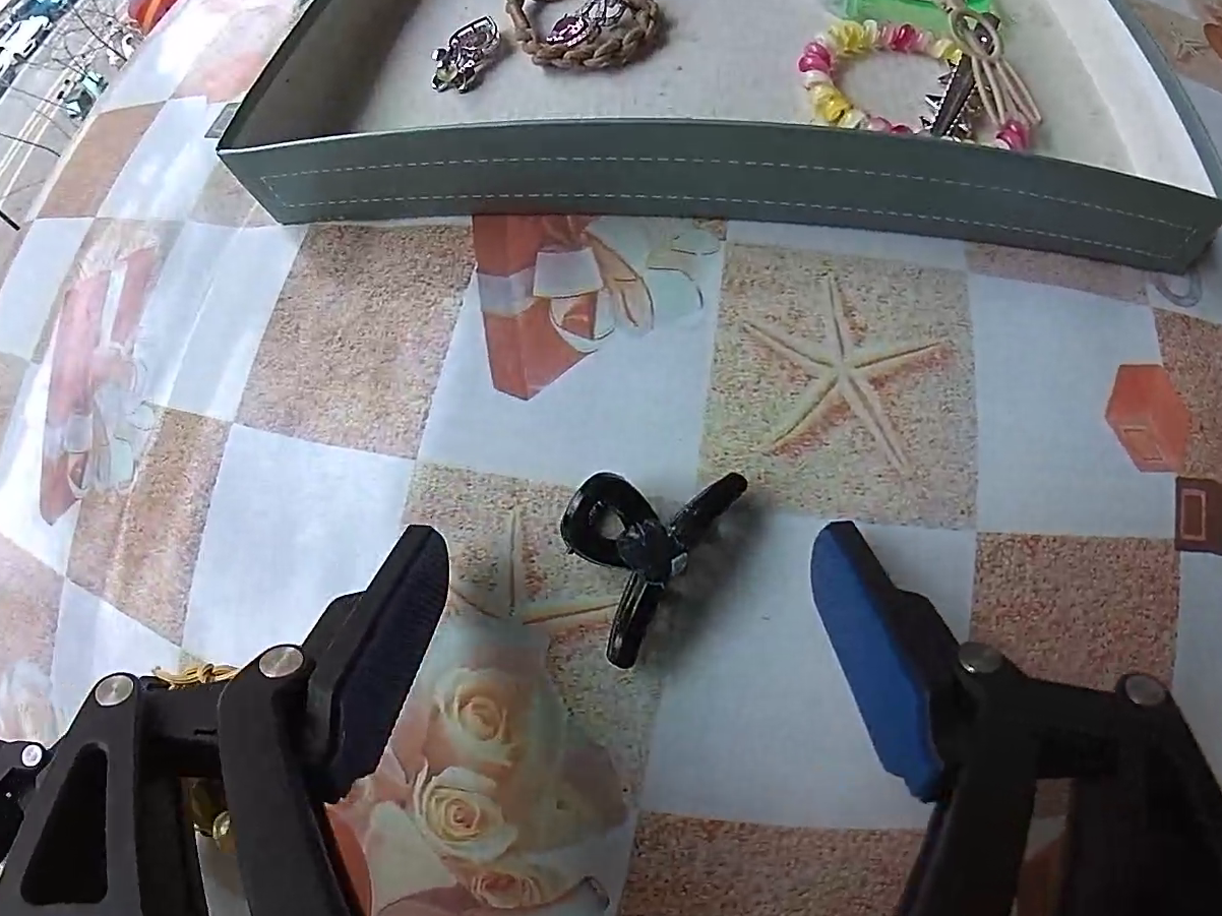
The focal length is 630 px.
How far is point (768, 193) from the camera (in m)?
0.143
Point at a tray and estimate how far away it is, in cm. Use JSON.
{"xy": [714, 161], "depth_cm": 13.4}
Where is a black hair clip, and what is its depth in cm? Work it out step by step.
Location: (606, 524)
Opposite edges: (570, 502), (679, 571)
Size in the image = sqrt((679 - 570)^2 + (571 - 502)^2) = 129 px
Real size: about 2.4 cm
Distance from the camera = focal length * real size / size in the image = 630 * 2.4 / 129 = 11.7 cm
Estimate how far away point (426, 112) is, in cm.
18.5
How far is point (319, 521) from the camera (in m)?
0.137
